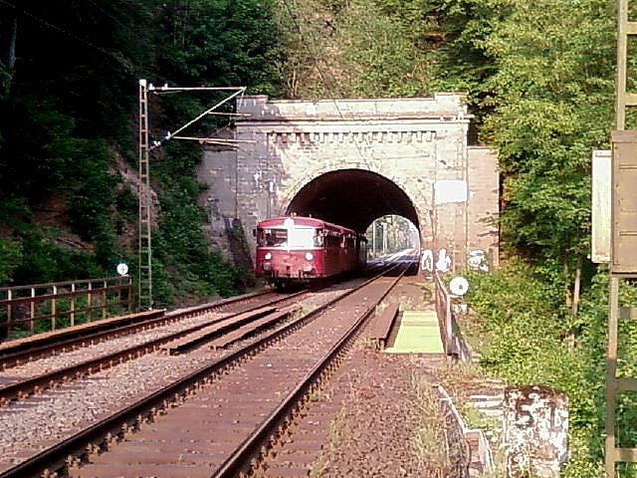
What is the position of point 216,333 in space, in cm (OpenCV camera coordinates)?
(-198, 182, 1642)

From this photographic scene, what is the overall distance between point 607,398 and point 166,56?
1230 inches

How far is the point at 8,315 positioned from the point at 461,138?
72.7 feet

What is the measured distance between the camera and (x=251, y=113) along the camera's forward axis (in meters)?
33.6

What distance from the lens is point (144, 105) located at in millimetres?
21406

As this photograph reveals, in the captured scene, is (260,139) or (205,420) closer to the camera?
(205,420)

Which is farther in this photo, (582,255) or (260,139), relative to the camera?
(260,139)

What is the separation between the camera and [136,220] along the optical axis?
2741 cm

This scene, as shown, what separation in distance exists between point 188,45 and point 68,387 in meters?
26.6

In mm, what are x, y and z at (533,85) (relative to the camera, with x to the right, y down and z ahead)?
(5509, -3931, 21672)

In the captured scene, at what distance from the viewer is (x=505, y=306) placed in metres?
23.5

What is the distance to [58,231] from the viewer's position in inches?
873

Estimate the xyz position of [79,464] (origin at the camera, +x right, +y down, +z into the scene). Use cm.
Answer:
(-198, 187, 702)

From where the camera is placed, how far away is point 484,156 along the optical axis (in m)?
33.1

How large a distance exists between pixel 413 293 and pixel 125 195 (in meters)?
10.2

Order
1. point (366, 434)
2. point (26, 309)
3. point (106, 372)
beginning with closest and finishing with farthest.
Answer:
point (366, 434), point (106, 372), point (26, 309)

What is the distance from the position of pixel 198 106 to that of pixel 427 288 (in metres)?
11.9

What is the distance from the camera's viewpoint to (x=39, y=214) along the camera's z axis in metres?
22.8

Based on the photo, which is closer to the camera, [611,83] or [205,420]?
[205,420]

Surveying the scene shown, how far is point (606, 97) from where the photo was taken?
1870cm

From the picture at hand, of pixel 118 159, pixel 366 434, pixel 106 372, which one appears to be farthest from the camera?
pixel 118 159

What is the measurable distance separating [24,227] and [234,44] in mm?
18003

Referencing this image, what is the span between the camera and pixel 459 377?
11758 millimetres
